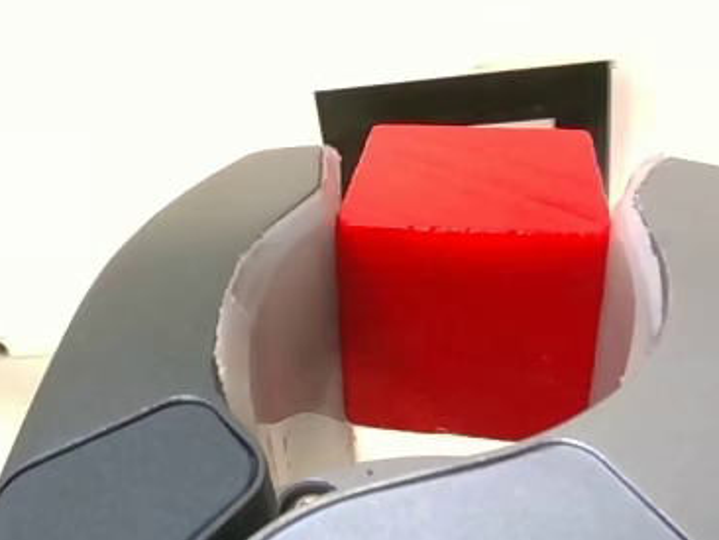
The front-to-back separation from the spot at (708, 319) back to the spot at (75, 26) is 18.2 cm.
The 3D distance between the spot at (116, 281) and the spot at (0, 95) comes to 22.0 cm.
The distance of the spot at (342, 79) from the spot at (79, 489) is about 20.8 cm.
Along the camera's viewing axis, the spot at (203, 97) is 26.5 cm out.
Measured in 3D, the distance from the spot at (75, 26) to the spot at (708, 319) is 24.1 cm.
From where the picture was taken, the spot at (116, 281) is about 8.9 cm away.
